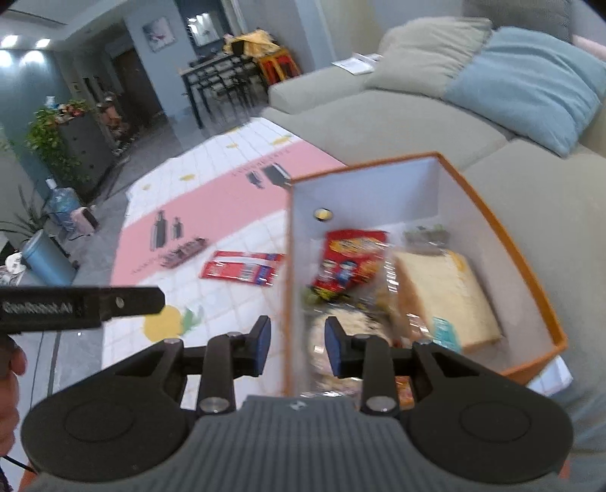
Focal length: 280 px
Q1. Need to know the nearer one: the surface at (431, 130) or the surface at (121, 147).
A1. The surface at (431, 130)

Q2. Where in the image can you see a red snack bag? Write "absent" for anything that's not in the picture.
A2. (349, 261)

Q3. How far does the flat red packet at (242, 269) lie from the point of view of this shot? Write "absent" for anything that's not in the picture.
A3. Roughly 42.8 cm

Q4. need distance the surface at (481, 301) to the surface at (280, 74)
A4. Roughly 278.8 cm

